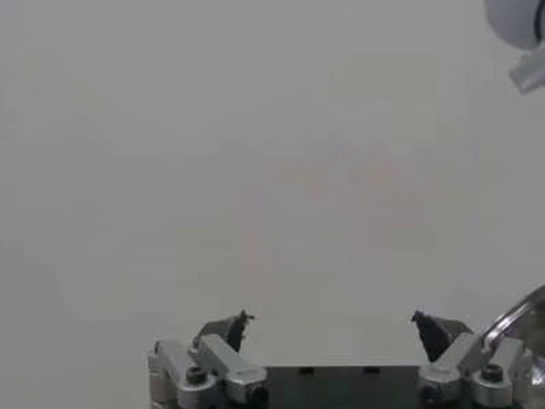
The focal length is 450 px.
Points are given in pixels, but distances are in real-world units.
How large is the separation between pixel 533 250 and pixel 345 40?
45.1cm

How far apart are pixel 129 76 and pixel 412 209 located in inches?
19.35

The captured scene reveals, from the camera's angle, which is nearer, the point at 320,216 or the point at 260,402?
the point at 260,402

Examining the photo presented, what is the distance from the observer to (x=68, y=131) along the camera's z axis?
0.72m

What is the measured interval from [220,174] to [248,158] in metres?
0.05

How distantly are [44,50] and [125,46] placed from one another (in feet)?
0.41

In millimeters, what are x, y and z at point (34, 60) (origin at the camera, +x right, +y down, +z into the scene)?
(-372, -225, 738)

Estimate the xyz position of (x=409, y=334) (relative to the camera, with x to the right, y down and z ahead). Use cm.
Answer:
(20.3, 19.3, 63.9)

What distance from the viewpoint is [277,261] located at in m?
0.67

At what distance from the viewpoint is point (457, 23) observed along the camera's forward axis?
745 millimetres

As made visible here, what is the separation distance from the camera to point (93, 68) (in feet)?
2.41

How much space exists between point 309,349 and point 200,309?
171mm

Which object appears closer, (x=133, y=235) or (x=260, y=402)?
(x=260, y=402)

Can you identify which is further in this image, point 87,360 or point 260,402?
point 87,360

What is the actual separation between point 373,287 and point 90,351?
0.42 m

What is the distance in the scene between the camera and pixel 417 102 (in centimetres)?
71.6

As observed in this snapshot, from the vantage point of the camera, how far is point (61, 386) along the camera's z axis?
2.145 feet

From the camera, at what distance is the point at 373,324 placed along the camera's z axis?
646 millimetres

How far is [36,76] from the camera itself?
735 mm

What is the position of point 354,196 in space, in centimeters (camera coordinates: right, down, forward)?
(12.7, -1.2, 68.7)

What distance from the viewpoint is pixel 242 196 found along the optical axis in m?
0.69
